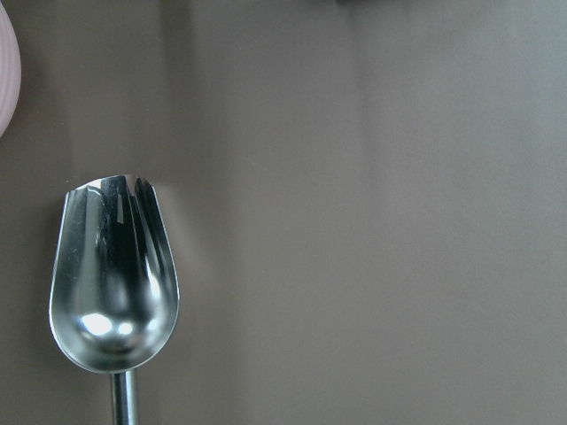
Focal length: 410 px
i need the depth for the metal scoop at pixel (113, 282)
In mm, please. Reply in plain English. The distance between the lens and the metal scoop at pixel (113, 282) is 304 mm.
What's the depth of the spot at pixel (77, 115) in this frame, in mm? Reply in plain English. The spot at pixel (77, 115) sits 330 mm from the camera.
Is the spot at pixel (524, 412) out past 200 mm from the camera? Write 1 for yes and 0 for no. 1
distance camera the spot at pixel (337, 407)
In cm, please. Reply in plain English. The z-distance from the camera to the spot at pixel (337, 407) is 33.9 cm.
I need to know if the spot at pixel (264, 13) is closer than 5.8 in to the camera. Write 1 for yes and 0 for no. 0
